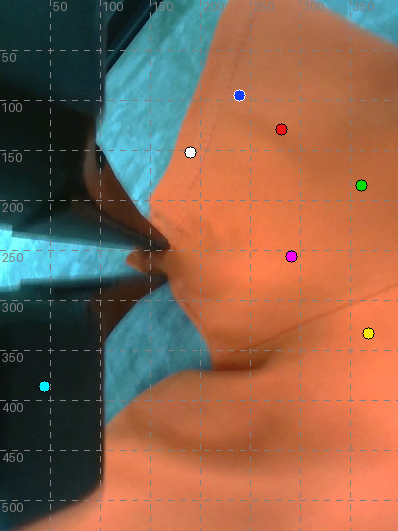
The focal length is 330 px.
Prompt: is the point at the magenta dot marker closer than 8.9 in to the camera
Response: yes

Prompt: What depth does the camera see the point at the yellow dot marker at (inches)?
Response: 4.2 in

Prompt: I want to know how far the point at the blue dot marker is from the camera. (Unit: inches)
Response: 5.8 in

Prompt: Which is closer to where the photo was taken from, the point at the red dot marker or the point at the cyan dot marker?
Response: the point at the cyan dot marker

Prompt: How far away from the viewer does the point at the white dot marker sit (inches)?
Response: 6.1 in

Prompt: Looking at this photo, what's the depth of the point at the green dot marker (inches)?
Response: 4.5 in

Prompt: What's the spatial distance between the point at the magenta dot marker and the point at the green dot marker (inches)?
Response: 1.4 in

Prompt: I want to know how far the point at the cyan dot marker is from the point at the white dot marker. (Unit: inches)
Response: 5.7 in

